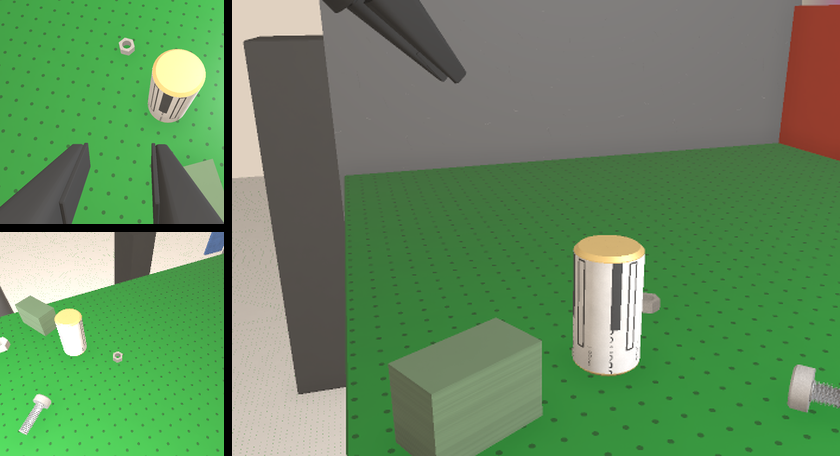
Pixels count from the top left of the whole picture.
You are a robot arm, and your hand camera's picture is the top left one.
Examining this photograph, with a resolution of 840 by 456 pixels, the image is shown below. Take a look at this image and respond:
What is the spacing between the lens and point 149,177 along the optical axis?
1.183 feet

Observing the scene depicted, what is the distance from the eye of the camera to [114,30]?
44.9cm

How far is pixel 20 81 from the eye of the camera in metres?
0.433

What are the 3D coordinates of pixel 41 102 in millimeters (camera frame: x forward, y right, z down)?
(417, -117, -16)

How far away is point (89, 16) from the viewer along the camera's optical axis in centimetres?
46.4

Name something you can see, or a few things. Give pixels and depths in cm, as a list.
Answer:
- can (174, 84): 27.4 cm

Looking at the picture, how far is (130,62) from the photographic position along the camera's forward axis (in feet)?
1.396

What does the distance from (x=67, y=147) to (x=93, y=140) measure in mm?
43

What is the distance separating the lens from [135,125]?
0.388m

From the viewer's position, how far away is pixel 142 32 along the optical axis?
443mm

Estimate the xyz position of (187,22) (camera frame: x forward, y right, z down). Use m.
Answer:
(0.441, 0.145, -0.173)

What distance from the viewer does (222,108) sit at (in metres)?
0.383
